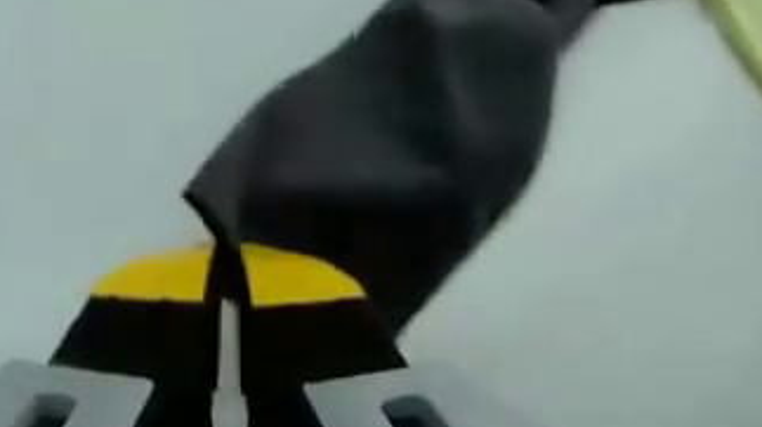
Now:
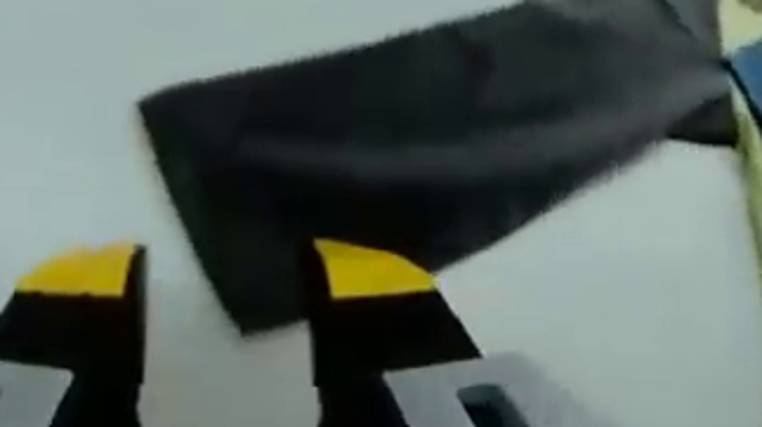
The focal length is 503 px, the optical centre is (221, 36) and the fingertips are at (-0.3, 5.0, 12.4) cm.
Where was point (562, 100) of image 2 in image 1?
[496, 16]
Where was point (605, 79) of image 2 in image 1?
out of view
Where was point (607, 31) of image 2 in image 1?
out of view
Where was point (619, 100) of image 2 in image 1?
out of view
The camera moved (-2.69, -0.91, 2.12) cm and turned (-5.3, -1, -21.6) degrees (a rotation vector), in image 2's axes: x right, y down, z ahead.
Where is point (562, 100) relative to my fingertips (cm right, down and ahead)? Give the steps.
In image 1: (496, 16)
Lens distortion: too large to triangulate
Depth ≈ 17.2 cm
Right of the camera ≈ 14.1 cm
Down from the camera ≈ 2.6 cm
From the fingertips = (right, down, depth) - fingertips = (14.1, 2.6, 17.2) - (-0.3, 5.0, 12.4) = (14.4, -2.4, 4.8) cm
Between the fingers? no
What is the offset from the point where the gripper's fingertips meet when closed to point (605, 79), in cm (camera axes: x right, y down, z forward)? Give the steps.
In image 1: out of view, so can't triangulate
Depth ≈ 18.0 cm
Right of the camera ≈ 17.6 cm
Down from the camera ≈ 1.9 cm
From the fingertips = (right, down, depth) - fingertips = (17.6, 1.9, 18.0) - (-0.3, 5.0, 12.4) = (17.9, -3.1, 5.6) cm
Between the fingers? no
